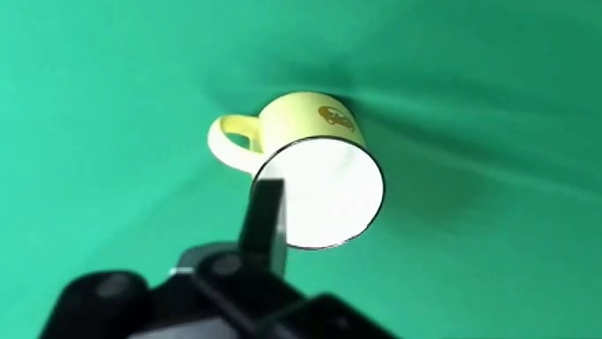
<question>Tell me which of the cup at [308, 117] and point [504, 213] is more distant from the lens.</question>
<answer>Point [504, 213]</answer>
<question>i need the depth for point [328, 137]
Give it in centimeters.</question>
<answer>43.3 cm</answer>
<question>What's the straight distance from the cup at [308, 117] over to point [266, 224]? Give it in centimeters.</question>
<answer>32.7 cm</answer>
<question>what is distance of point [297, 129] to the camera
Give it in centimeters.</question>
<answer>44.1 cm</answer>
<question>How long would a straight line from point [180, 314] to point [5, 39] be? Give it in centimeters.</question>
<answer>39.8 cm</answer>
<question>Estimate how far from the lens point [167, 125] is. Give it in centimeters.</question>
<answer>50.1 cm</answer>
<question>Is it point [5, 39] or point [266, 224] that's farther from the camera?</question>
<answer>Point [5, 39]</answer>
